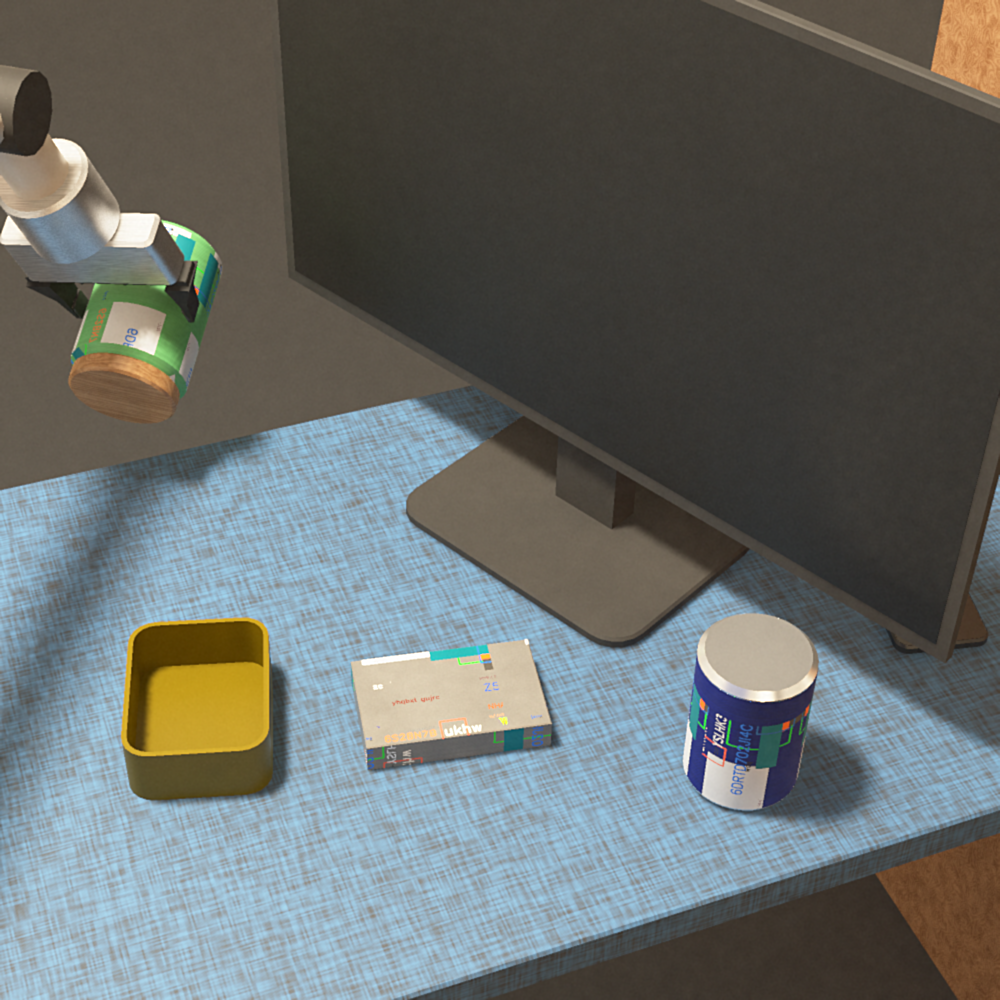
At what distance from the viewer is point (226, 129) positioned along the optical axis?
118.61 inches

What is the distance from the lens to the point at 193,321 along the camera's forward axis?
1.34 meters

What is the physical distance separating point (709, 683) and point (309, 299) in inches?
64.76

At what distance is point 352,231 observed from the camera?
138.1cm

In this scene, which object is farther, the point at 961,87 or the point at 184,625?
the point at 184,625

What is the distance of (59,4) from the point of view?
10.913ft

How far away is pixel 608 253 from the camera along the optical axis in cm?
119.9

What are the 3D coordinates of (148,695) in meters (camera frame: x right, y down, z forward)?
(-0.234, 0.130, 1.236)

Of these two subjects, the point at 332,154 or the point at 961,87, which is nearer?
the point at 961,87

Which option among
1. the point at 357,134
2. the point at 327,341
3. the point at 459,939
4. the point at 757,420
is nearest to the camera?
the point at 459,939

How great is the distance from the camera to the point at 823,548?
1194 millimetres

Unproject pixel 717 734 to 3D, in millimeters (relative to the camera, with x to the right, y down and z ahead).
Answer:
(133, 144, 1136)

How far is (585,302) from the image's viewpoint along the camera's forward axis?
1.24 metres

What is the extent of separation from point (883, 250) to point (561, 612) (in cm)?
37.6

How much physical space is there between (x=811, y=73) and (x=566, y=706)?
0.45 m

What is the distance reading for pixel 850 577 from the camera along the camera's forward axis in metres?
1.19

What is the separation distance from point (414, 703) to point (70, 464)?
4.218 ft
